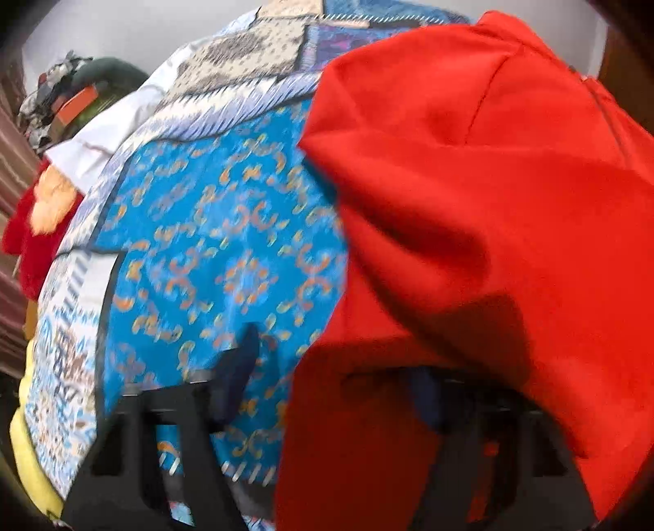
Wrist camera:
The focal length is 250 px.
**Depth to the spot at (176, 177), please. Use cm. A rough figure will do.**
About 18 centimeters.

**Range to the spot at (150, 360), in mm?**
About 116 millimeters.

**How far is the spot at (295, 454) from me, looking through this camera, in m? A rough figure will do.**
About 0.11 meters.

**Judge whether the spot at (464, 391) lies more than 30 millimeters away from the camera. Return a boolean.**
True

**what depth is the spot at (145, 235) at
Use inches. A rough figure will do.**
About 6 inches.

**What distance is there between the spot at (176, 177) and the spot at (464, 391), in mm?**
About 236 millimeters.

